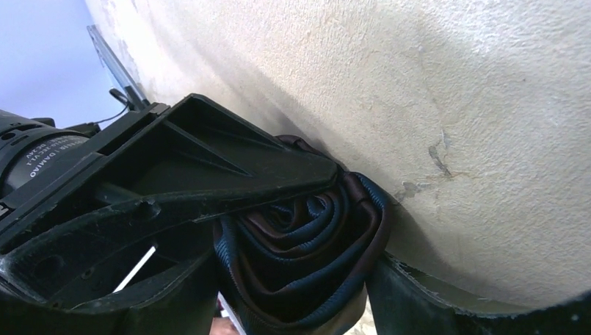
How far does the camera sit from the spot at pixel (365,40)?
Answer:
10.8cm.
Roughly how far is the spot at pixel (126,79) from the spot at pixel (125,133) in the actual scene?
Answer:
48.9cm.
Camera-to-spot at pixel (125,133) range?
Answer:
14.1cm.
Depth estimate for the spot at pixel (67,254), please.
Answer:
10.4cm.
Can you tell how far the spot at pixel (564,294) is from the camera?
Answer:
8.9cm.
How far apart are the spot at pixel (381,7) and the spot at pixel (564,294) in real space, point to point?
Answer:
10.0cm.
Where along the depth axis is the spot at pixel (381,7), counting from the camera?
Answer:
9.8cm.
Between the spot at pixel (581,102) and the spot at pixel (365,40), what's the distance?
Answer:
6.2cm.
